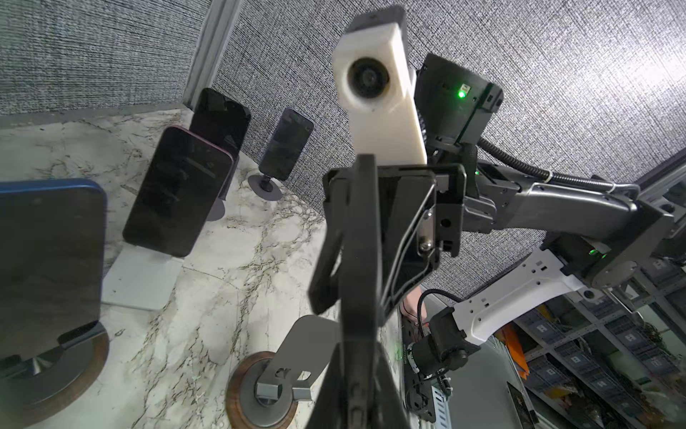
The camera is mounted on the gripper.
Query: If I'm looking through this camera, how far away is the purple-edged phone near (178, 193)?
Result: 28.1 cm.
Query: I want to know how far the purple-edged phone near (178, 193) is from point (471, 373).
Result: 76.7 cm.
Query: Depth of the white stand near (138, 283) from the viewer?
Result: 29.1 cm.
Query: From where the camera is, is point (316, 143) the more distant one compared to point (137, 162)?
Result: Yep.
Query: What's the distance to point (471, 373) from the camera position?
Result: 65.2 cm.
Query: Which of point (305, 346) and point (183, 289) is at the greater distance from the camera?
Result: Point (183, 289).
